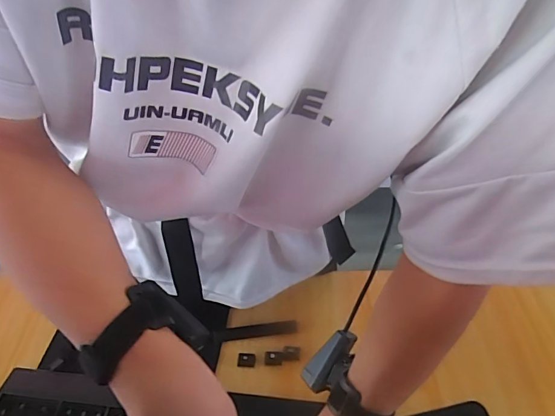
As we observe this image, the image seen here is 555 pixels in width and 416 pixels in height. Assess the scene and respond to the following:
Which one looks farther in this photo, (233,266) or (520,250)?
(233,266)

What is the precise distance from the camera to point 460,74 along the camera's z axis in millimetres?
233

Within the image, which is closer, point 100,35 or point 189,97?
point 100,35

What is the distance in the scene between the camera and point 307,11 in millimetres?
237

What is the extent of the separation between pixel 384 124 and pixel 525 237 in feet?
0.417

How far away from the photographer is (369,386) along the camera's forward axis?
1.283 feet

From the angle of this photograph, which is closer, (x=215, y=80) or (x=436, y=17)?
(x=436, y=17)

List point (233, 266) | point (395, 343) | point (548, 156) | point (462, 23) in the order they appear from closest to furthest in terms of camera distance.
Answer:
point (462, 23) < point (548, 156) < point (395, 343) < point (233, 266)

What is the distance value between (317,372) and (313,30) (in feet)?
1.147

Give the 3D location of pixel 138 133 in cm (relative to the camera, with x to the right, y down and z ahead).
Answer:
(-9.9, -5.3, 30.5)

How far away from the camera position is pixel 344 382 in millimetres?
416

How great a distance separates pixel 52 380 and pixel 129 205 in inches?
12.82

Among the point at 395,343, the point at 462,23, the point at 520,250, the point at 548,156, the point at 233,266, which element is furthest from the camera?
the point at 233,266

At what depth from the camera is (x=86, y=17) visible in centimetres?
26.9

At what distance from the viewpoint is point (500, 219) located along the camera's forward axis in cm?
29.5

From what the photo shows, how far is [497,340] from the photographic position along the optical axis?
579mm

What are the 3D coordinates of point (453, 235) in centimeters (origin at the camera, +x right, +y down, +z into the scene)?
(12.9, 2.0, 31.4)

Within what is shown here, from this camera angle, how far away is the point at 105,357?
0.274 m

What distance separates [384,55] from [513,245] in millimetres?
162

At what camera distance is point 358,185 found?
0.313 meters

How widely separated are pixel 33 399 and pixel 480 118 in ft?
1.898

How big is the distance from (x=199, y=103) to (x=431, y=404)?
46.3 cm

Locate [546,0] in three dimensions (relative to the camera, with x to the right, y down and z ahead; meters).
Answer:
(0.135, -0.104, 0.214)
